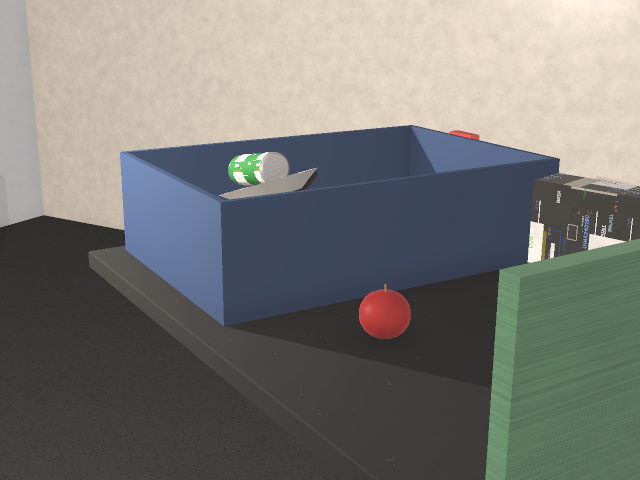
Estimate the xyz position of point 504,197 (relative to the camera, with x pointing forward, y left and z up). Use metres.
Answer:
(1.365, -0.290, 0.067)

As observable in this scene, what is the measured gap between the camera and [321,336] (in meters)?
1.128

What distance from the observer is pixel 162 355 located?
131.74 inches

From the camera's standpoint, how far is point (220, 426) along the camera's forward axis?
281.3cm

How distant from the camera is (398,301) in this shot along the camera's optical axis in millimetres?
1099

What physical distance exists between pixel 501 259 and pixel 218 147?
0.522m

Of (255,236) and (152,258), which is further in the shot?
(152,258)

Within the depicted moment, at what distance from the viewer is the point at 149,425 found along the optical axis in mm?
2816

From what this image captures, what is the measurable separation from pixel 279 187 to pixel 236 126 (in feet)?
10.450

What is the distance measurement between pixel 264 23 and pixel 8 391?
2138 mm

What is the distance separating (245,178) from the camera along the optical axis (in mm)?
1434

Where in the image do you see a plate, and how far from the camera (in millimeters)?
(273,186), 1326 millimeters

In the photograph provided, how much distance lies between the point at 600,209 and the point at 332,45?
3.161 metres

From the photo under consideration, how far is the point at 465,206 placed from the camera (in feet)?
4.357

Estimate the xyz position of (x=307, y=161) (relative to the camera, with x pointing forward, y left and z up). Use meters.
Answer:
(1.621, 0.023, 0.146)

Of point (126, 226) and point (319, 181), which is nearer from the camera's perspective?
point (126, 226)

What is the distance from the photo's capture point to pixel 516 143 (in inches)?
147.04

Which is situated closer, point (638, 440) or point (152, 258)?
point (638, 440)
